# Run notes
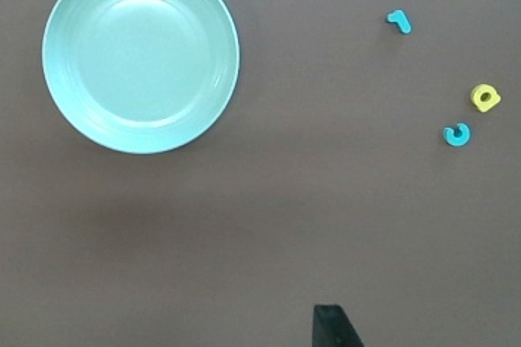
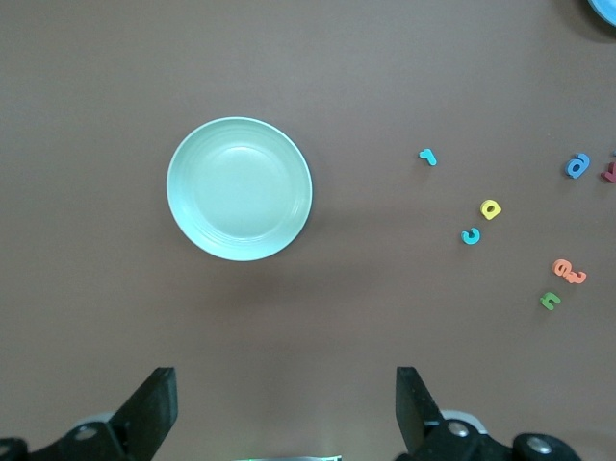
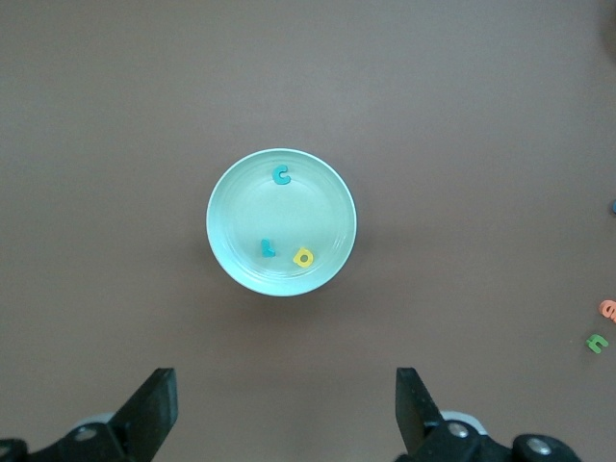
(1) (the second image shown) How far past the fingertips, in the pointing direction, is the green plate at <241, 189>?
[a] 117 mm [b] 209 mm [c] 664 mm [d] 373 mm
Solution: [d]
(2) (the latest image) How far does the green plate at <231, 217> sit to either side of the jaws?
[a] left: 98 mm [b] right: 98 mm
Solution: [a]
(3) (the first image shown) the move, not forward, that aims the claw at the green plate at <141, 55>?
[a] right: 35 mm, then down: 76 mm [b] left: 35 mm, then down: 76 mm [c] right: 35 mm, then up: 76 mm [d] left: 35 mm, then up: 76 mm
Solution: [d]
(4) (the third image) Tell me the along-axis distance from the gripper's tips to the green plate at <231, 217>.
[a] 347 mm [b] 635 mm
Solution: [a]
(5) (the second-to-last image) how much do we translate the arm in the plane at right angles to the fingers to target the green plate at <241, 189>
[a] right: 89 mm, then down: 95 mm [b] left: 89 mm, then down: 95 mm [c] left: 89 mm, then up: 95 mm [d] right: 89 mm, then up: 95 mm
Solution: [c]
